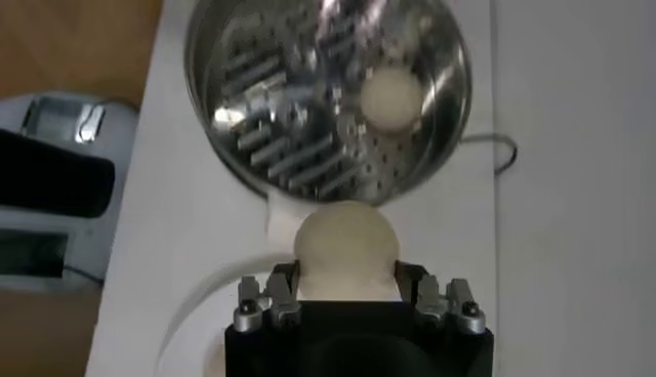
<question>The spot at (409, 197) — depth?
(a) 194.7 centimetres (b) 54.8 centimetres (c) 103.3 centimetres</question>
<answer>(b) 54.8 centimetres</answer>
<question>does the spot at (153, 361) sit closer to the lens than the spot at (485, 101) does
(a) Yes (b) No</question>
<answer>(a) Yes</answer>
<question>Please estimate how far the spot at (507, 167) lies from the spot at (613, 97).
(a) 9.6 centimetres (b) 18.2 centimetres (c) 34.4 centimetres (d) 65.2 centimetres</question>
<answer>(b) 18.2 centimetres</answer>
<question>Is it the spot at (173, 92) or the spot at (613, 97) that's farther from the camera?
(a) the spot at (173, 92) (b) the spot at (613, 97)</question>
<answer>(a) the spot at (173, 92)</answer>
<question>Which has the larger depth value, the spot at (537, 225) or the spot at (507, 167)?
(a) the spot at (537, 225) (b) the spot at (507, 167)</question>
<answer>(b) the spot at (507, 167)</answer>
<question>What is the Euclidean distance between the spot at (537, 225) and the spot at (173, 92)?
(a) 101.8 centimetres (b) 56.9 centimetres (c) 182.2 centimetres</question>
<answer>(b) 56.9 centimetres</answer>
